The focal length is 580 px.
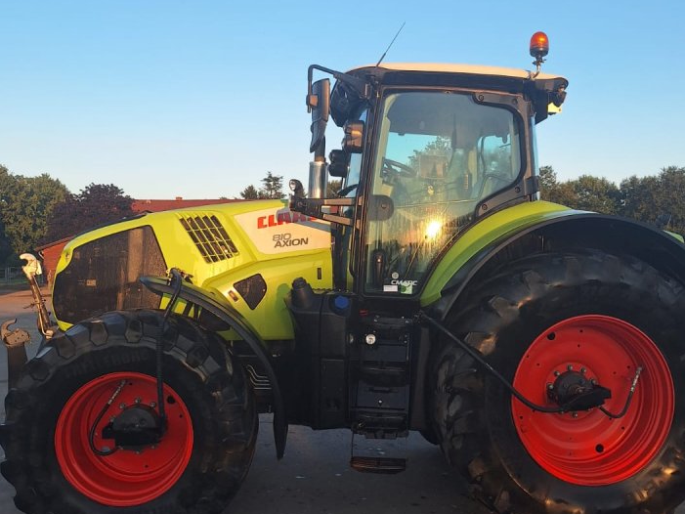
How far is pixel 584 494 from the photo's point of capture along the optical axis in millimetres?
3047

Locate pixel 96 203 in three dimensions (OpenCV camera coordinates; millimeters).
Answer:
(-18996, -4113, 45307)

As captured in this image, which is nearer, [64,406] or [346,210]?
[64,406]

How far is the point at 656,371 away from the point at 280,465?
265 cm

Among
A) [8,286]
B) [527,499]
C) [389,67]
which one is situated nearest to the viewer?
[527,499]

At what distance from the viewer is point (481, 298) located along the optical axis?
3115 mm

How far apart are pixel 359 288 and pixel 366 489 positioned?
141cm

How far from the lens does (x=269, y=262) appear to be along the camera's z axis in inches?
148

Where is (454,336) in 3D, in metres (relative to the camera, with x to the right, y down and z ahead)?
(0.60, 0.43, 3.08)

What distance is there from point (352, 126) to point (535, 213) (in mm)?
1236

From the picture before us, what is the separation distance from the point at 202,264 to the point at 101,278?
644mm

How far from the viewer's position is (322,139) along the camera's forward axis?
3394 mm

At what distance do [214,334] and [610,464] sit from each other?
92.7 inches

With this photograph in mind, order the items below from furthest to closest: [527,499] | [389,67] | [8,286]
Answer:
[8,286] → [389,67] → [527,499]

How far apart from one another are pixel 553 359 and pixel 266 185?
29015 millimetres

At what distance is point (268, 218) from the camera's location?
3.87 metres

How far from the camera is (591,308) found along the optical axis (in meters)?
3.11

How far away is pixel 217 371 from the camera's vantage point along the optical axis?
3052 mm

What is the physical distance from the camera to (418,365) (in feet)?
10.9

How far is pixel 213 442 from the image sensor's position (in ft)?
9.96

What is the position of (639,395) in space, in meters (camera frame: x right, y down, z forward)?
(1.73, 0.81, 3.34)

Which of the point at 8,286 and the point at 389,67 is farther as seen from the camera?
the point at 8,286

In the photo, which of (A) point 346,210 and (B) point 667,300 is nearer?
(B) point 667,300
